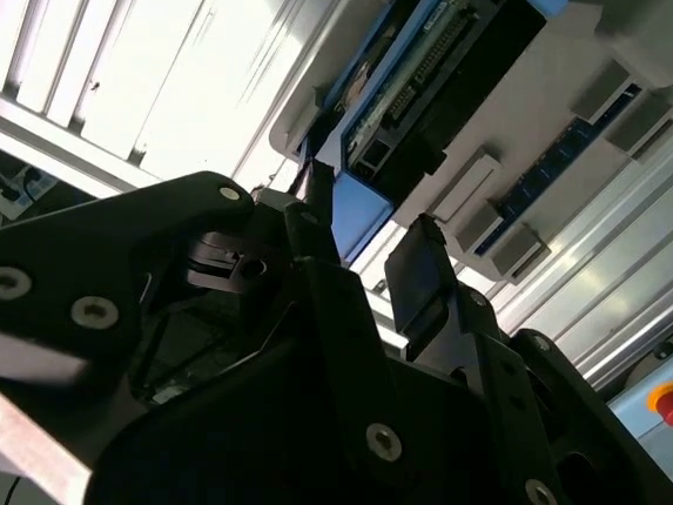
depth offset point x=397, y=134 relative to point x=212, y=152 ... -0.162m
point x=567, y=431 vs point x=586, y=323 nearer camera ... point x=567, y=431
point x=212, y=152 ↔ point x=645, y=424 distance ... 0.421m
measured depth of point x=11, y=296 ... 0.064m
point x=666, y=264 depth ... 0.365m
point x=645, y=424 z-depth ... 0.401m
